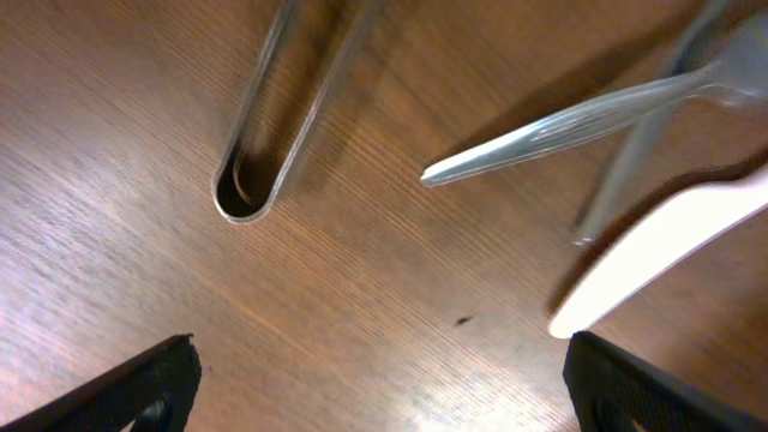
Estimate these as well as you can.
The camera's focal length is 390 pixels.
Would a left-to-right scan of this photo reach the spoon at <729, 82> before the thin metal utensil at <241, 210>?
no
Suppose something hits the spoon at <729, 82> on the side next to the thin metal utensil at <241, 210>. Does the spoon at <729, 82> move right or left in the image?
right
